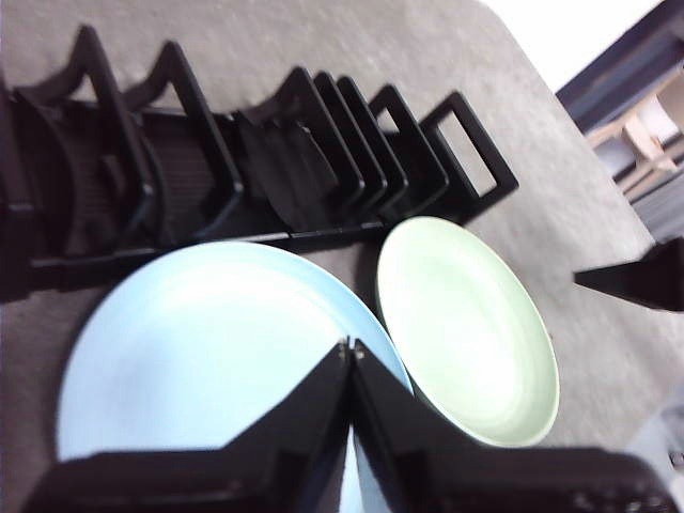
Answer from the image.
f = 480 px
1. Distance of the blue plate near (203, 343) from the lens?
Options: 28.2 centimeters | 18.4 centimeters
28.2 centimeters
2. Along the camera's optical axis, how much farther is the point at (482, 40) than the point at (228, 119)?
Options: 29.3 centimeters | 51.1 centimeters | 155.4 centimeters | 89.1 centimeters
51.1 centimeters
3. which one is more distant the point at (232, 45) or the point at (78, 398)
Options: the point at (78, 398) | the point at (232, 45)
the point at (232, 45)
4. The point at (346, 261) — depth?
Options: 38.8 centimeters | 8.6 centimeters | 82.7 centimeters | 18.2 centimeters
38.8 centimeters
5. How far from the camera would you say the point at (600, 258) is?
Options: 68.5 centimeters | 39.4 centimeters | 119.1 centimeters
68.5 centimeters
